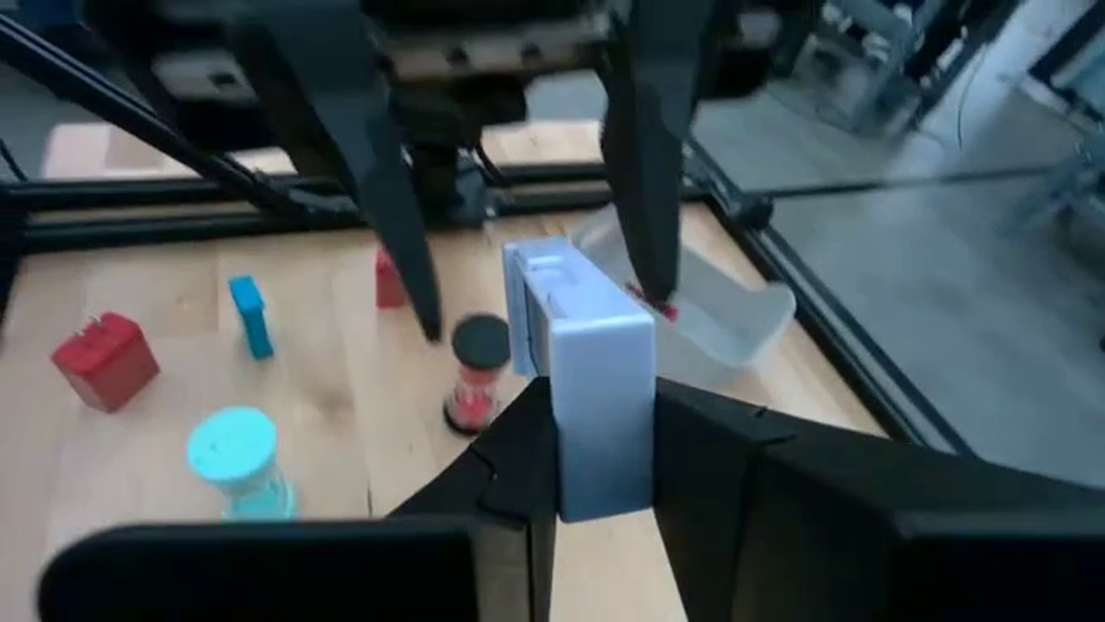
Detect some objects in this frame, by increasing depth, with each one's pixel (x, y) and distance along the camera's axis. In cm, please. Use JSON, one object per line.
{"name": "red cube", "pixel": [106, 363], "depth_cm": 37.0}
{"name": "red hourglass", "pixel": [480, 344], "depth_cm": 38.6}
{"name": "blue rectangular block", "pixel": [249, 303], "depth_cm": 41.0}
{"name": "white plastic tray", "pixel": [720, 327], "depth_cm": 59.4}

